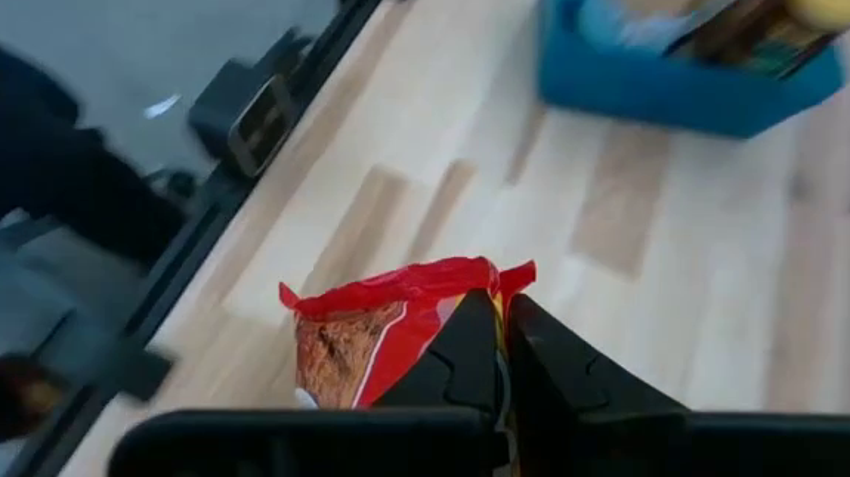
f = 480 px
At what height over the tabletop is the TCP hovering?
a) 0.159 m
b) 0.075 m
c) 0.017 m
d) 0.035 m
a)
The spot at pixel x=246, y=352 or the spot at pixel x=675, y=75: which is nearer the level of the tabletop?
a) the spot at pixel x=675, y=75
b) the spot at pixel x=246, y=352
b)
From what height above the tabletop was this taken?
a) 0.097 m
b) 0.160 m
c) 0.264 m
c)
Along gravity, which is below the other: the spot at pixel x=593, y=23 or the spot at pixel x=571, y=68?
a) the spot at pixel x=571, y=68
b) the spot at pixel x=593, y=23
a)
